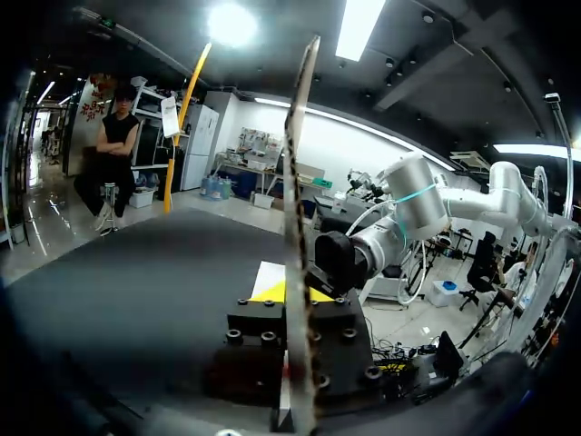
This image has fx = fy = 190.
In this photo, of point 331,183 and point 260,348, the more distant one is point 331,183.
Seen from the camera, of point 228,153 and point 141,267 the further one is point 228,153.
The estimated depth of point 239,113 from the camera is 4.63 m.
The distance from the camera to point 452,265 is 3.53 m.
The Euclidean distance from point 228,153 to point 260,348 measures 4.89 m.
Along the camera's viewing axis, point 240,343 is 0.06 m out.
